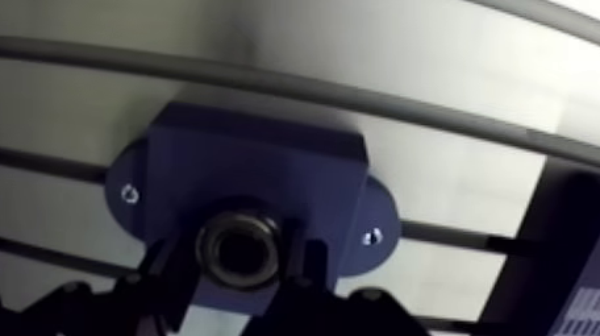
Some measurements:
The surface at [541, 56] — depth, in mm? 170 mm from the camera.
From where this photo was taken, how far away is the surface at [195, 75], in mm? Maybe 186 mm.
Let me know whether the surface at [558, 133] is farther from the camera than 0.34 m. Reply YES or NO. NO.
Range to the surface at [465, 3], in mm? 164 mm.
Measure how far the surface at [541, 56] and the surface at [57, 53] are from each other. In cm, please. 18.9 cm or so.
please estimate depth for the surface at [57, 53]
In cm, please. I'd estimate 18.5 cm.
